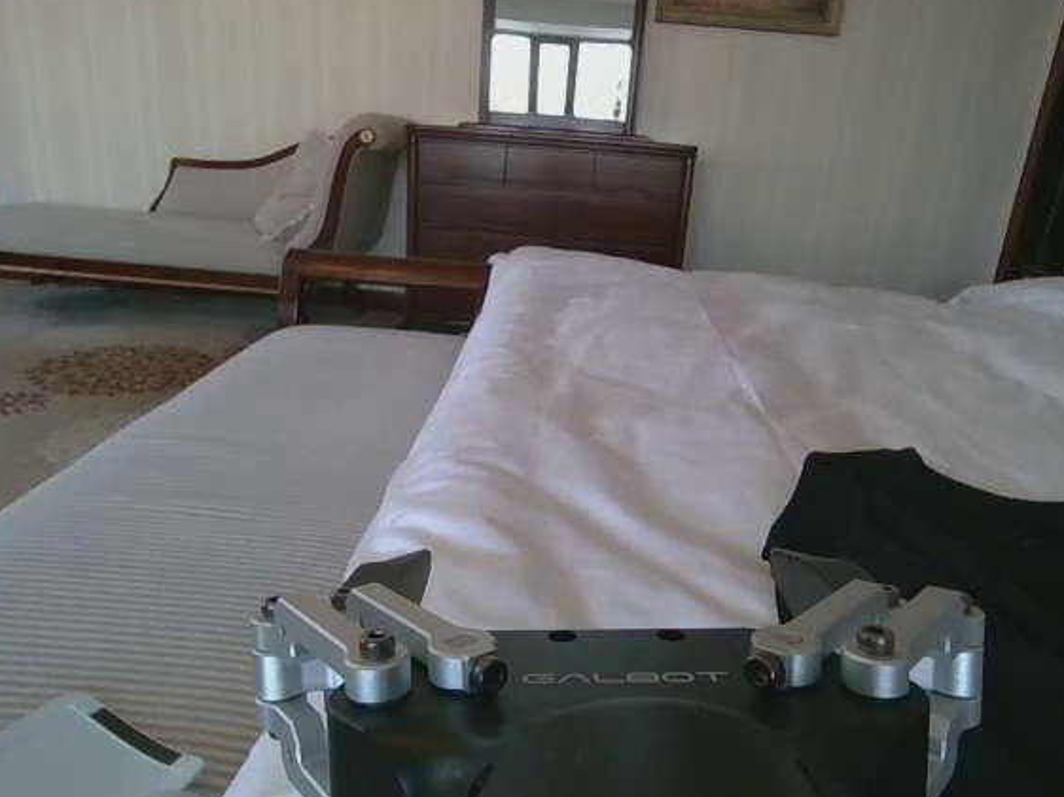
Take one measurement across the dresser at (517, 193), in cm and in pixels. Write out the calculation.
True size: about 109.8 cm
Edge pixels: (410, 191), (688, 198)
Size in the image = sqrt((688 - 410)^2 + (198 - 191)^2) = 278 px
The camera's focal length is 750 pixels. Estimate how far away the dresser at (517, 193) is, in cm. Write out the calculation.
Depth = focal length * true size / size in the image = 750 * 109.8 / 278 = 296.2 cm
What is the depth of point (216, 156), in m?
3.366
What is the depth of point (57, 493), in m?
0.808
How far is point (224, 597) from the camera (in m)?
0.663
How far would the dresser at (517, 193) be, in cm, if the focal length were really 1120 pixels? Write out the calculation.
Depth = focal length * true size / size in the image = 1120 * 109.8 / 278 = 442.4 cm
